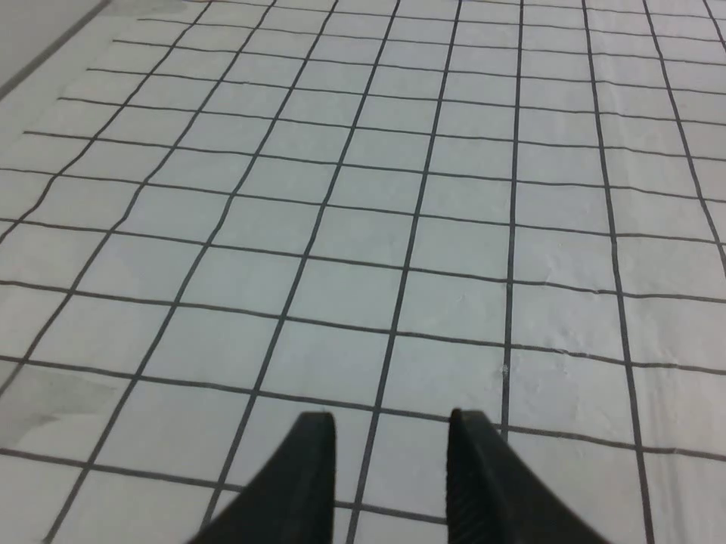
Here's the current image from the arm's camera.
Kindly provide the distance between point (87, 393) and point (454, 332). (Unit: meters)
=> 0.142 meters
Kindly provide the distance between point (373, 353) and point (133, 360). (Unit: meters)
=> 0.093 meters
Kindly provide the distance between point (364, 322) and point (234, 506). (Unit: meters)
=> 0.197 meters
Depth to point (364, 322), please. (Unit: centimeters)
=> 28.0 centimeters
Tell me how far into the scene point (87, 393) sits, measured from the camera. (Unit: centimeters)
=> 25.3 centimeters
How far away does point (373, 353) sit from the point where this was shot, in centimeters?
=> 26.8 centimeters
